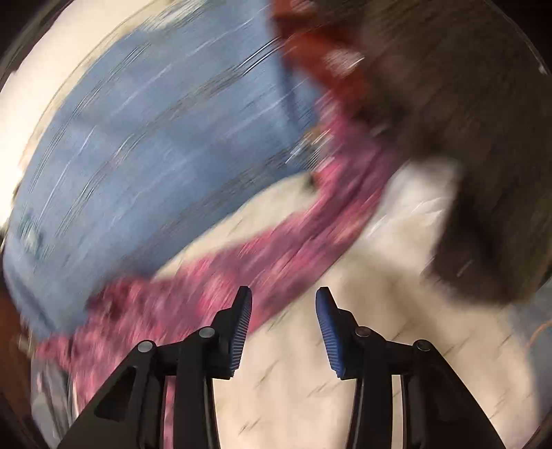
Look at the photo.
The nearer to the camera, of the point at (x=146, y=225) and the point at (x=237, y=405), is the point at (x=237, y=405).
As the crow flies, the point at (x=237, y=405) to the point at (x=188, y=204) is 28 cm.
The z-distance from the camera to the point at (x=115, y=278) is 34 cm.
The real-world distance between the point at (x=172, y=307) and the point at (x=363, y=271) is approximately 25 cm.
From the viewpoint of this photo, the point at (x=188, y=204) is 31 cm away.
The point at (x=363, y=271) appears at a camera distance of 18 cm.
